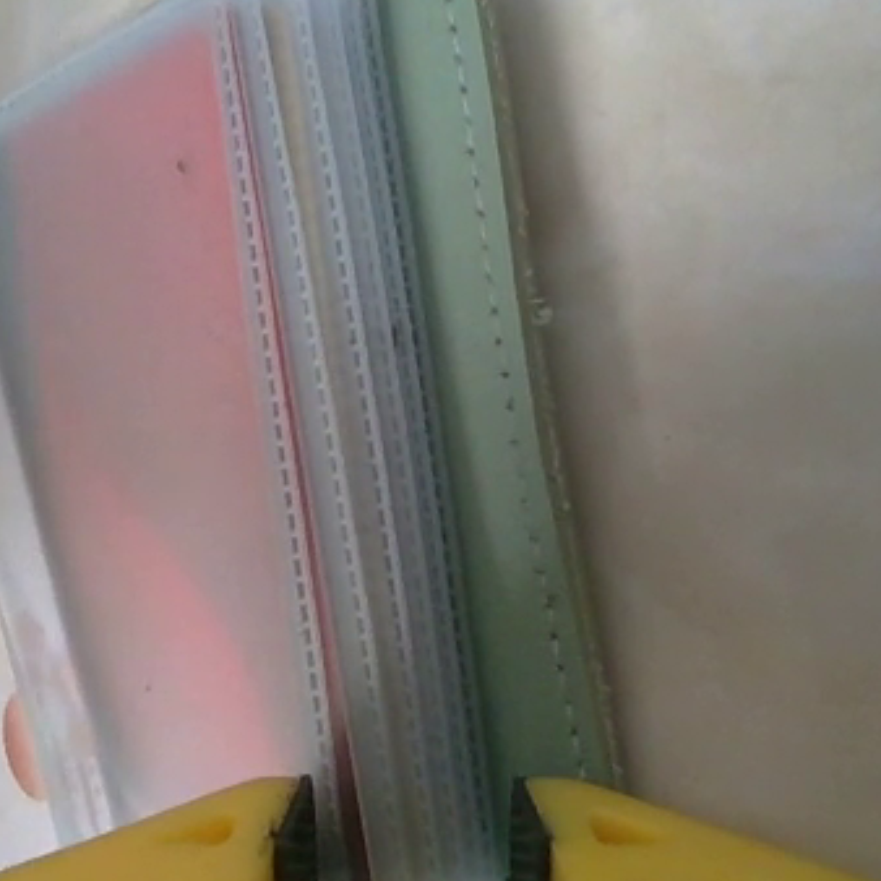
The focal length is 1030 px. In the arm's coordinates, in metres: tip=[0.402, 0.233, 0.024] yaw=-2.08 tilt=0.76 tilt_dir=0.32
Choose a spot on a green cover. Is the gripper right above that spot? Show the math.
Green cover: at (546, 705)
Where the gripper would land: (416, 828)
Error right in the picture ≈ 0.010 m
Error up in the picture ≈ 0.011 m
Picture right, in the arm's axes = (cos(yaw), sin(yaw)) = (cos(-2.08), sin(-2.08)) = (-0.487, -0.873)
Picture up, in the arm's axes = (-sin(yaw), cos(yaw)) = (0.873, -0.487)
Move = error right × picture right + error up × picture up = 0.010 × (-0.487, -0.873) + 0.011 × (0.873, -0.487) = (0.005, -0.014) m
Target = tip + move = (0.402, 0.233) + (0.005, -0.014) = (0.407, 0.219) m
Distance to move = √(0.005² + (-0.014)²) = 0.015 m
Lined up (within 0.02 m)? 0.015 < 0.02, so yes
